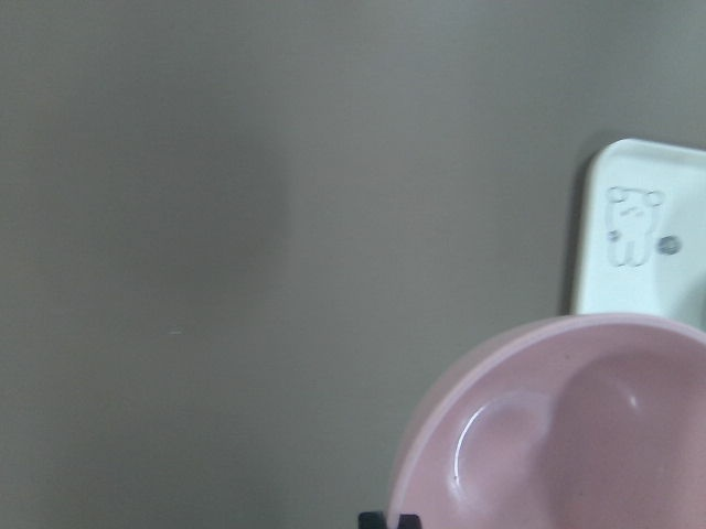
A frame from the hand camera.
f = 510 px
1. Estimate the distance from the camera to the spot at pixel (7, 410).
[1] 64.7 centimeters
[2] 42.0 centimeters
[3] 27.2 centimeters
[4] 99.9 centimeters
[3] 27.2 centimeters
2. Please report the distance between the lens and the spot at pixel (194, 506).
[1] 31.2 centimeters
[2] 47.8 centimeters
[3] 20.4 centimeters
[1] 31.2 centimeters
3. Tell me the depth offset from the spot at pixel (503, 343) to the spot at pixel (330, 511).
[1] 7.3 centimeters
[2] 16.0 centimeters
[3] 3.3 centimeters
[2] 16.0 centimeters
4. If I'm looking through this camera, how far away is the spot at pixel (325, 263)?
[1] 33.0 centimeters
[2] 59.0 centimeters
[1] 33.0 centimeters
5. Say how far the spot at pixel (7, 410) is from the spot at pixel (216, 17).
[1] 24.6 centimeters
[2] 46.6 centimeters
[1] 24.6 centimeters
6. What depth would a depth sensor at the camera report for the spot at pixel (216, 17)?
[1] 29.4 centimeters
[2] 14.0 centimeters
[1] 29.4 centimeters
